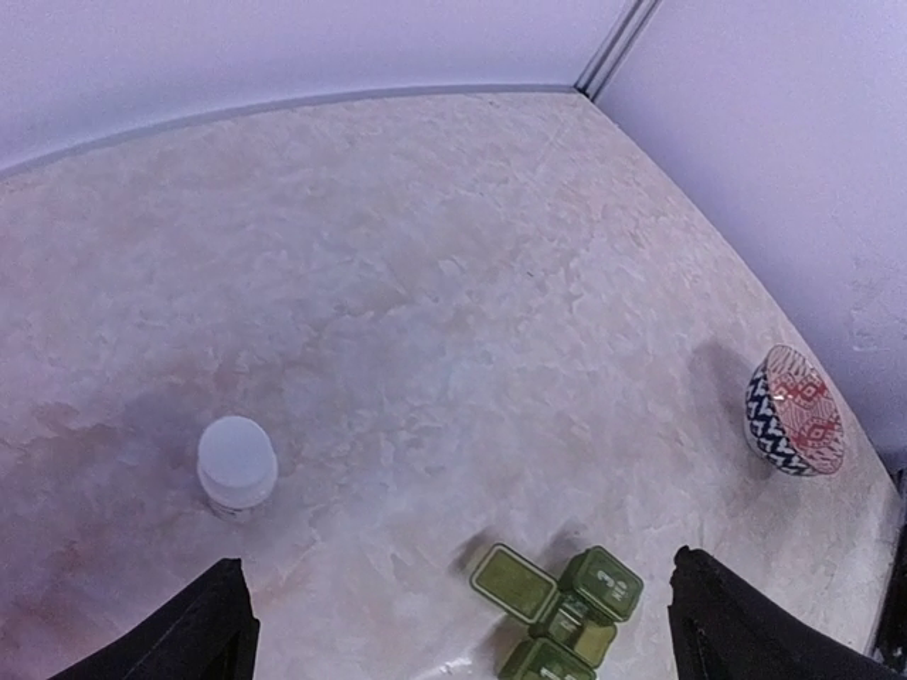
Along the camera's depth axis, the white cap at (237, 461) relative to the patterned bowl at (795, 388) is closer.
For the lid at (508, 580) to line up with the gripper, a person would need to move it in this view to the left.
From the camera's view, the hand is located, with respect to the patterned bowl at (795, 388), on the left.
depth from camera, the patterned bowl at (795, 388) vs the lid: farther
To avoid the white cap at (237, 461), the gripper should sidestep right.
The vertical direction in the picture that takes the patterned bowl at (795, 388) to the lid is down.
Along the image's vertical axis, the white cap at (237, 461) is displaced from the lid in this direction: up.
